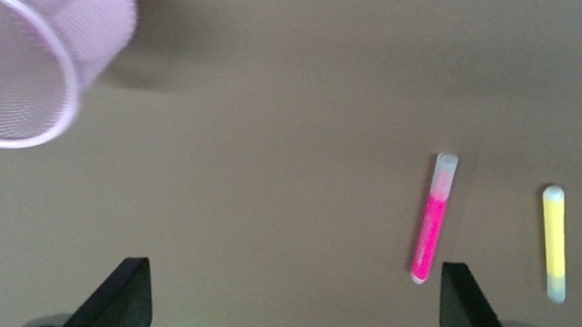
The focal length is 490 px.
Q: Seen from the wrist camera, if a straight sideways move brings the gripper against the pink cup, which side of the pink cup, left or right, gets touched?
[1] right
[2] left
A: [1]
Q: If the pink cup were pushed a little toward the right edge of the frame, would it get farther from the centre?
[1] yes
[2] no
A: [2]
